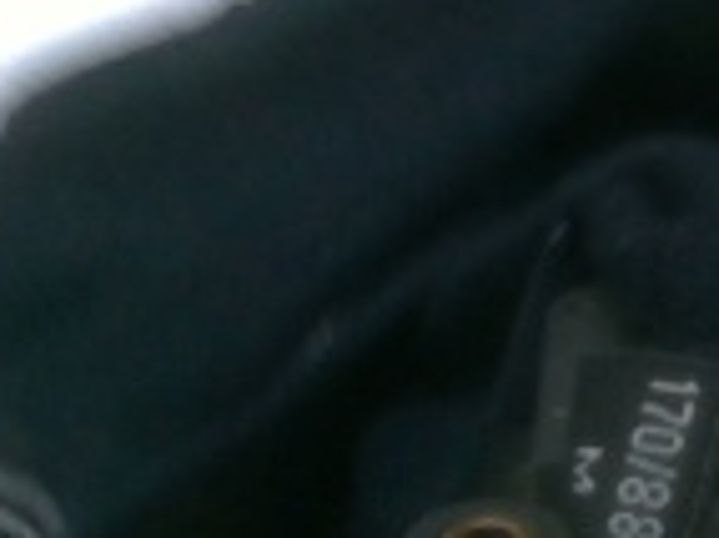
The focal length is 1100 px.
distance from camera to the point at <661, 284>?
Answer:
I'd estimate 0.102 metres.
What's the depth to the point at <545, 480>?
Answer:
It's 0.086 metres away.
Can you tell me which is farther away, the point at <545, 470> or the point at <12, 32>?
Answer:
The point at <12, 32> is farther.
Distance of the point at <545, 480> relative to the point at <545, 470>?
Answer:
0.001 metres or so.
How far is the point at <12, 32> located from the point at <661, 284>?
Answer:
Approximately 0.337 metres.
